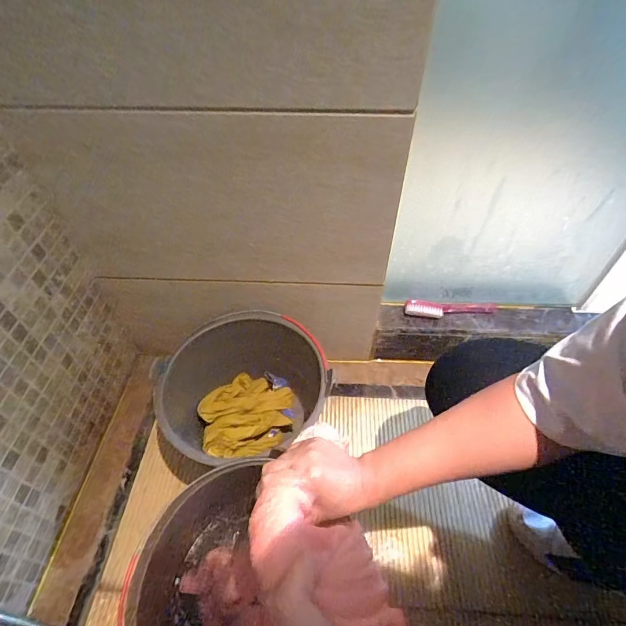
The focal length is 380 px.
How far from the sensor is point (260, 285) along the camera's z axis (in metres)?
0.717

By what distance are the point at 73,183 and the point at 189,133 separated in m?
0.210

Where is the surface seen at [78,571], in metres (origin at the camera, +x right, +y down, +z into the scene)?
(-0.380, 0.420, 0.620)

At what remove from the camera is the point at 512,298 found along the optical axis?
31.88 inches

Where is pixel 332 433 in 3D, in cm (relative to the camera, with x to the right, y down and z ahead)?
(2.9, 17.7, 56.2)

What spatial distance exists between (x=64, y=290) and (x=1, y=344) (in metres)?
0.151

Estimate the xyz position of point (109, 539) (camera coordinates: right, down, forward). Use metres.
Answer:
(-0.351, 0.391, 0.659)

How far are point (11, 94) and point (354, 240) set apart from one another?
0.487m

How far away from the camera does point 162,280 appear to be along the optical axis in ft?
2.352

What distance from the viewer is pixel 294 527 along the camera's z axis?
13.87 inches

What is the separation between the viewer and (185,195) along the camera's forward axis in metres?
0.578

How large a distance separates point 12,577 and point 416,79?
2.795ft

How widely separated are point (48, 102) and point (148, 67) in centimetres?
14.1

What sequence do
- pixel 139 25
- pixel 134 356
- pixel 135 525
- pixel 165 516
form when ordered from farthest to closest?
pixel 134 356 > pixel 135 525 > pixel 165 516 > pixel 139 25

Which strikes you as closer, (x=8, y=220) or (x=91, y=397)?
(x=8, y=220)

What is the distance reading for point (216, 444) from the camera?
0.666 meters

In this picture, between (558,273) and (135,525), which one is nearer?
(135,525)

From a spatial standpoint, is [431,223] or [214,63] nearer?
[214,63]

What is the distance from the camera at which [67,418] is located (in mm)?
658

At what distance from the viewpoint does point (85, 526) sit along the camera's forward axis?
666 millimetres

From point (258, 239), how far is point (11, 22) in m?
0.376

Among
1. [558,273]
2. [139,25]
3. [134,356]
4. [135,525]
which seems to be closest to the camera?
[139,25]

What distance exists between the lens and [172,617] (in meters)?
0.484
